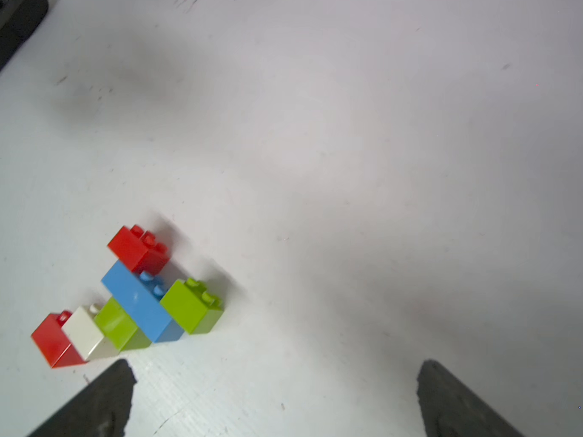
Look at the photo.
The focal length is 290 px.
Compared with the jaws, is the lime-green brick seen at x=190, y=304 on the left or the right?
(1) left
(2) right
(1) left
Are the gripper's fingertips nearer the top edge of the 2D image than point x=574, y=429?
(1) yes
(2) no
(1) yes
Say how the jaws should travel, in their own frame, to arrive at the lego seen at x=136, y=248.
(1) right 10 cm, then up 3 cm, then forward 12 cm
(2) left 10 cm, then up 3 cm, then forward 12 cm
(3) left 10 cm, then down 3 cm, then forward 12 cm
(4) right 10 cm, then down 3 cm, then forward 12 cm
(3) left 10 cm, then down 3 cm, then forward 12 cm
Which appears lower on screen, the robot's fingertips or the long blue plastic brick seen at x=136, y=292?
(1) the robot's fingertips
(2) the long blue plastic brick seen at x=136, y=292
(1) the robot's fingertips
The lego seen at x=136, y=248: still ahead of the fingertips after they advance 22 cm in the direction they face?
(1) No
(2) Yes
(1) No
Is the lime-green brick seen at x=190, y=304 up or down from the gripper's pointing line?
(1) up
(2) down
(2) down
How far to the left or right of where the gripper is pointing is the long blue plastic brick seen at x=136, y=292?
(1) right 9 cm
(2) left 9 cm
(2) left 9 cm
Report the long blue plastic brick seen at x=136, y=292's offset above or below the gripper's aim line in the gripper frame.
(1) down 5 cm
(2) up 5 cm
(1) down 5 cm
